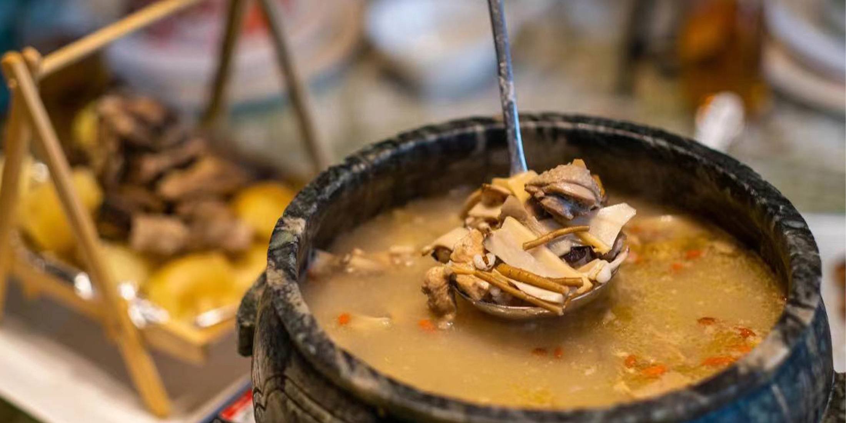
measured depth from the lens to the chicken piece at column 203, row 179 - 917 millimeters
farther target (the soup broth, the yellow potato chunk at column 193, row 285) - the yellow potato chunk
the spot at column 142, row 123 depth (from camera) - 914 millimeters
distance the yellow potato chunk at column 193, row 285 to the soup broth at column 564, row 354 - 367 millimeters
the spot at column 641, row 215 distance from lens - 623 millimeters
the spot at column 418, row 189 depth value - 636 millimeters
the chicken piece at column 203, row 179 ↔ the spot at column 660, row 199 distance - 389 millimeters
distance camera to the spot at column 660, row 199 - 624 millimeters
